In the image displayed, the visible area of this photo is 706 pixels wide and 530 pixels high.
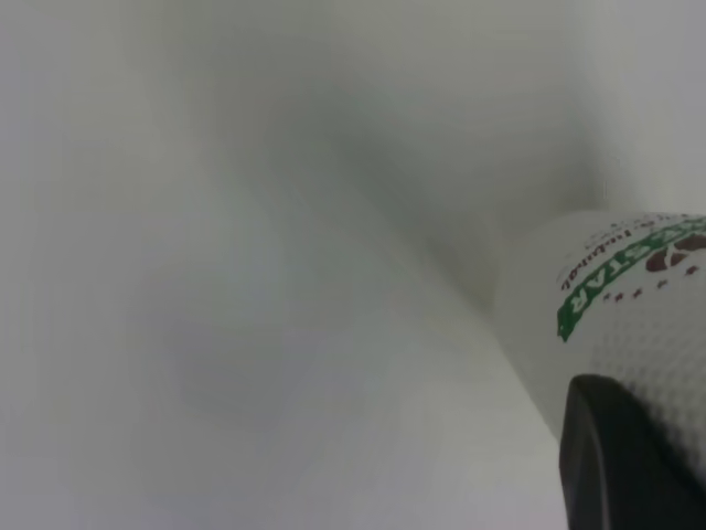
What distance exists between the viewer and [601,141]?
253 millimetres

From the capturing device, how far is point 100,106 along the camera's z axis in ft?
0.824

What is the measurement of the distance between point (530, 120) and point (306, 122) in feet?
0.272

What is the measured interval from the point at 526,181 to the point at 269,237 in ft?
0.326

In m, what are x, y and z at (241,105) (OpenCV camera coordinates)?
(-0.044, -0.062, 0.251)

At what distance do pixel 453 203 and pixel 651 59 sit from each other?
8.8 centimetres

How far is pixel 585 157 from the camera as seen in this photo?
254 millimetres

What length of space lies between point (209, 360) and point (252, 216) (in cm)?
5.9

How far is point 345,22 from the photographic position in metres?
0.247

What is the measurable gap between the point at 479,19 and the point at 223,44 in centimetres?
9.3

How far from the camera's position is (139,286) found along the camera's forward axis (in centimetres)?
25.9

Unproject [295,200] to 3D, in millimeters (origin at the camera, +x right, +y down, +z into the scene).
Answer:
(-25, -28, 255)

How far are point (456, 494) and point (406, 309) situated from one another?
0.255ft

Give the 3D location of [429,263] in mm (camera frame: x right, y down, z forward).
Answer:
(27, -4, 259)

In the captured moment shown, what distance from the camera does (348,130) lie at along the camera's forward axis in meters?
0.252

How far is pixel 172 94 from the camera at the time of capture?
0.250m

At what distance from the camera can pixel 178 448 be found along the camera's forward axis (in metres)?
0.267

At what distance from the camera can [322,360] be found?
26.3 centimetres
